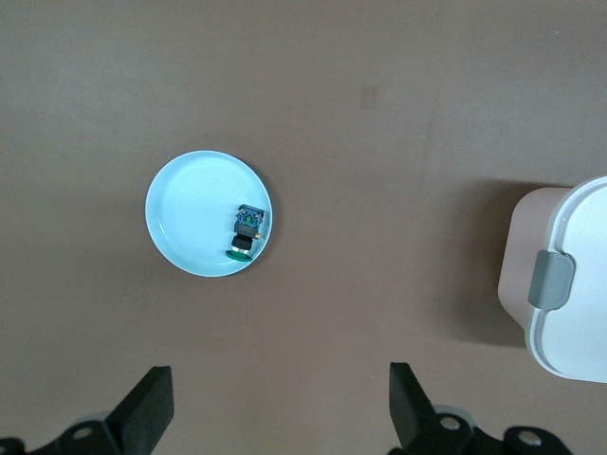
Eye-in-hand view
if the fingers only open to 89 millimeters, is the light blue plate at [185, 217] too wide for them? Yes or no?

yes

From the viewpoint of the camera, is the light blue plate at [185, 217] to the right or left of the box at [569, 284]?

left

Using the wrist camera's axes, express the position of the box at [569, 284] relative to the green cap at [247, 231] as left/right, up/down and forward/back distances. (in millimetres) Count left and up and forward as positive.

(-366, -57, -123)

